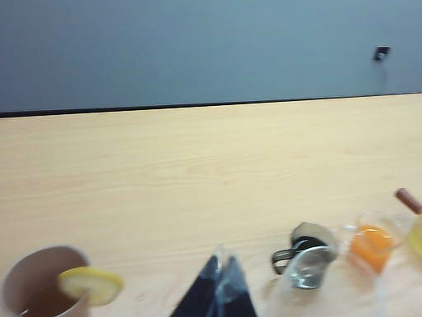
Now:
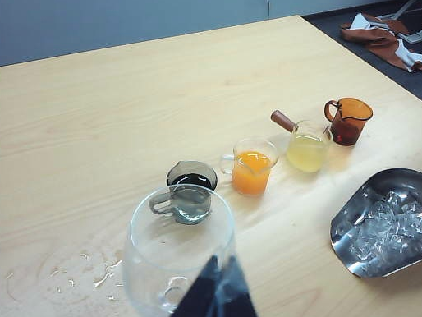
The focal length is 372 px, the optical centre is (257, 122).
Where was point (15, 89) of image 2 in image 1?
[166, 131]
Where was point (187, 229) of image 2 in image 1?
[303, 294]
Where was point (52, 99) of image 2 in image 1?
[194, 144]
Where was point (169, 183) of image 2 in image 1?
[293, 242]
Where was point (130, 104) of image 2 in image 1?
[257, 158]
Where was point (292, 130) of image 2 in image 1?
[418, 212]
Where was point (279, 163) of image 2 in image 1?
[401, 246]
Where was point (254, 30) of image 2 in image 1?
[378, 104]
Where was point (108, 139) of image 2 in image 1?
[236, 187]
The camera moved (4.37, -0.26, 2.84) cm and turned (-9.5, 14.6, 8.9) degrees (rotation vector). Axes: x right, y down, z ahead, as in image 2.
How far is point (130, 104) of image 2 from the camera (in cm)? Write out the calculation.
Match in image 1: (257, 158)
Lens distortion: small
Corrected for the turn = (257, 158) rotated by (9.5, -14.6, -8.9) degrees = (161, 103)
Disparity in x = 161 - 130 = 31 px
Pixels from centre = 161 - 257 = -96 px
Depth = (focal length · move right - pixels from centre · move ahead) / disparity = (372 · 4.37 - (-96) · 2.84) / 31 = (1625.64 - (-272.64)) / 31 = 1898.28 / 31 = 61.2 cm
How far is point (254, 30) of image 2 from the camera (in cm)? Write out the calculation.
Match in image 1: (378, 104)
Lens distortion: small
Corrected for the turn = (378, 104) rotated by (9.5, -14.6, -8.9) degrees = (272, 32)
Disparity in x = 272 - 254 = 18 px
Pixels from centre = 272 - 257 = 15 px
Depth = (focal length · move right - pixels from centre · move ahead) / disparity = (372 · 4.37 - 15 · 2.84) / 18 = (1625.64 - 42.6) / 18 = 1583.04 / 18 = 87.9 cm
